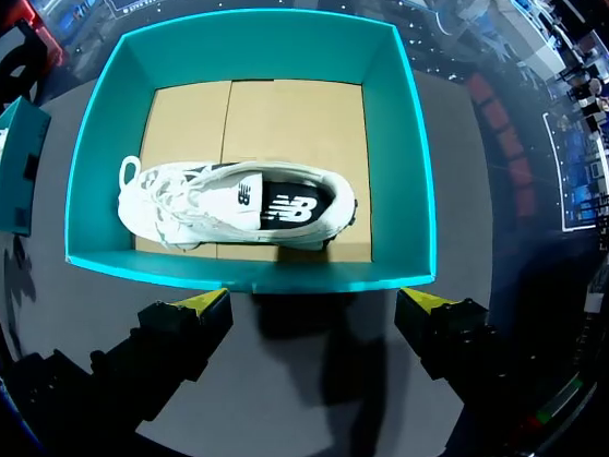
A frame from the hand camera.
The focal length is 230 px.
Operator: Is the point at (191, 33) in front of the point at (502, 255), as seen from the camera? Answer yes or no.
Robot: yes
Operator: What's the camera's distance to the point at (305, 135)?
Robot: 30.8 cm
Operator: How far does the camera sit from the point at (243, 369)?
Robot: 29.1 cm
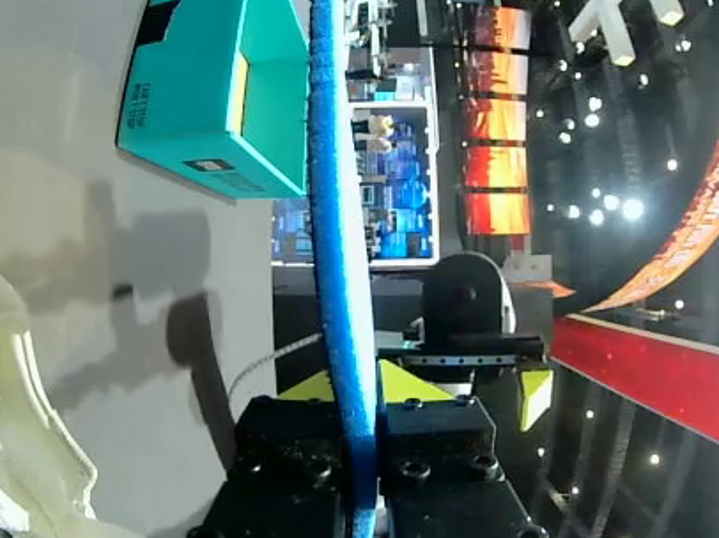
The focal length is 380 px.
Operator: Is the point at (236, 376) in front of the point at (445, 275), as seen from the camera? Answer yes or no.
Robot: no
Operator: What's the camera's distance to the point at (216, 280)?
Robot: 61.2 cm
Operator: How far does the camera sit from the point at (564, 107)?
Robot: 521.9 cm
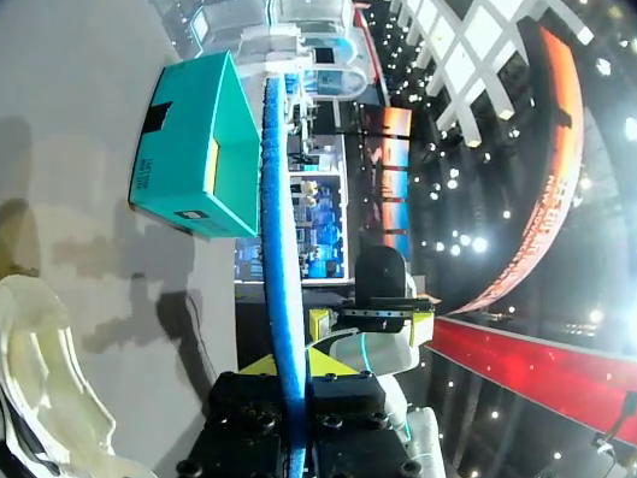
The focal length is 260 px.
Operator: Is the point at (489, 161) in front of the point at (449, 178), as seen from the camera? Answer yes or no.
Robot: yes
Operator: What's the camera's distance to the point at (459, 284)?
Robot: 484.8 cm
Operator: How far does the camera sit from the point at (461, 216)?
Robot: 495.9 cm
